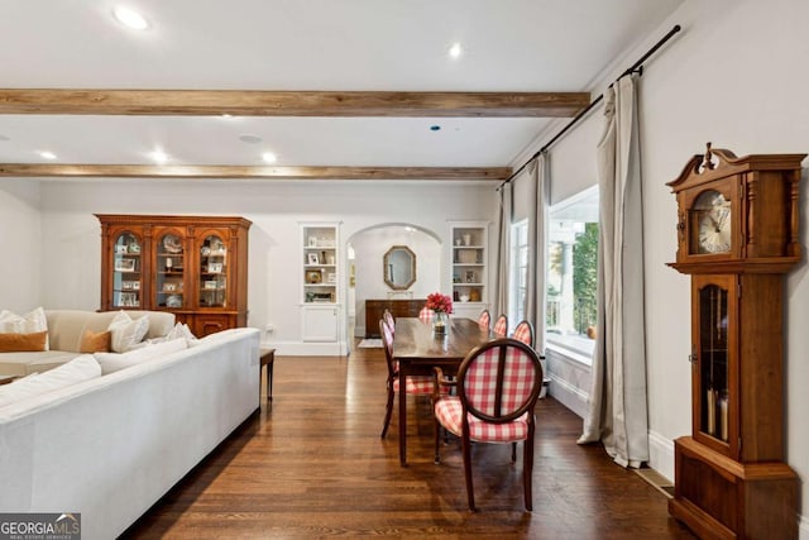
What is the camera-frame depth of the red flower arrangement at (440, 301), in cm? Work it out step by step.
Edges: (425, 302), (452, 302)
True size across the line of sight ~ 25.6 cm
Size in pixels = 452 - 425 = 27 px
Focal length ~ 380 px
Distance from the camera = focal length * true size / size in pixels = 380 * 25.6 / 27 = 360.3 cm
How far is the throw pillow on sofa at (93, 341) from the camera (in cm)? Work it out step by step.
Edges: (80, 342), (110, 342)
True size across the line of sight ~ 32.8 cm
Size in pixels = 110 - 80 = 30 px
Distance from the camera = focal length * true size / size in pixels = 380 * 32.8 / 30 = 415.5 cm
